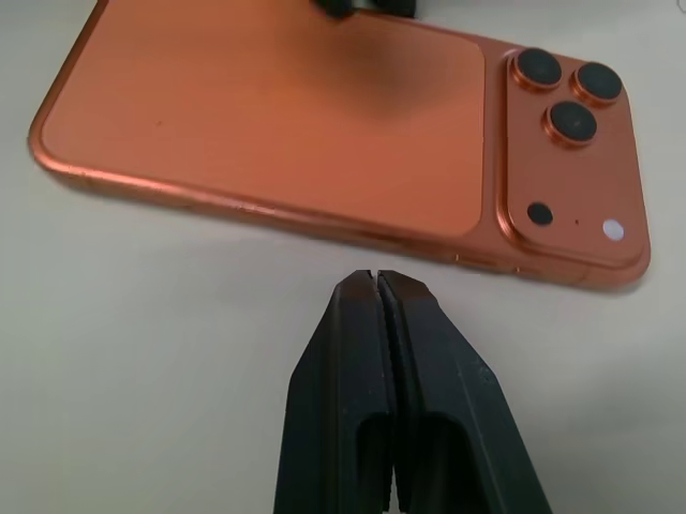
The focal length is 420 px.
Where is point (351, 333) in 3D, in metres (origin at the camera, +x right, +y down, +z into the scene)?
(0.002, 0.012, 0.068)

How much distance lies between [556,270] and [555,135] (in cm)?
4.0

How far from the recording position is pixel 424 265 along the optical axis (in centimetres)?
11.3

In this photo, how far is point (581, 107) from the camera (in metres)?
0.123

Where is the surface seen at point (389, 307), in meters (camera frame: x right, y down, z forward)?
(0.009, 0.009, 0.074)

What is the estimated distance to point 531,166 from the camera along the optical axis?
11.6 centimetres

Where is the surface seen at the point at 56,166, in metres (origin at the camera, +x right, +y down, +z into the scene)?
(-0.070, -0.023, 0.104)

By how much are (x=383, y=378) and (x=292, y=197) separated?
0.191 ft

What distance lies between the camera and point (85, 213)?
0.107 metres

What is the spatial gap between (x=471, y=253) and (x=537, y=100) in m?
0.055

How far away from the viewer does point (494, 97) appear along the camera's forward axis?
0.127m

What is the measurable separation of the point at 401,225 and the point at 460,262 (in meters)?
0.020

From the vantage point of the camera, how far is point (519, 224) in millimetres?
108

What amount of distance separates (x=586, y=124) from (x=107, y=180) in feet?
0.431

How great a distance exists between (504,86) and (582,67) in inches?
0.99

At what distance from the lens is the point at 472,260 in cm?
11.1

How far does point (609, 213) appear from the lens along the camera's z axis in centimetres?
11.3

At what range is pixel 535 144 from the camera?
0.390 ft
